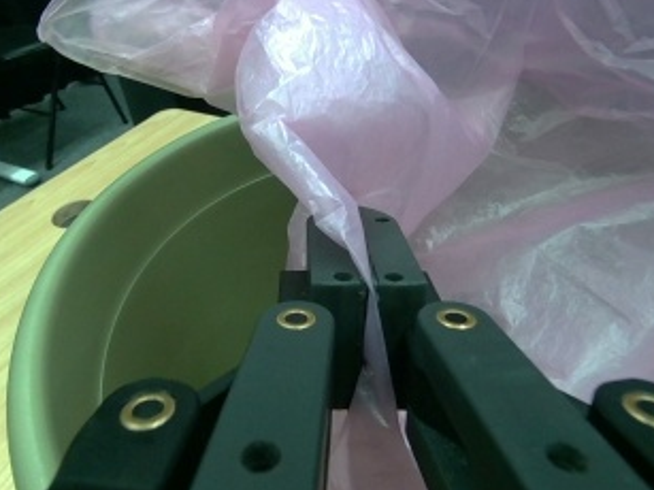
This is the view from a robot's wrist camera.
- lens-to-spot at pixel <30, 143> distance: 190.7 cm.
- camera-to-spot at pixel <22, 156> distance: 182.9 cm.
- the spot at pixel <482, 365> range from camera: 6.4 cm.
- real distance the spot at pixel <73, 116> to the spot at pixel <482, 365>: 244.6 cm.
- viewer distance to the spot at pixel <169, 177>: 17.9 cm.
- depth reading for the spot at pixel <597, 124>: 17.2 cm.
- est. distance the spot at pixel <22, 156> to the spot at pixel <597, 124>: 215.6 cm.
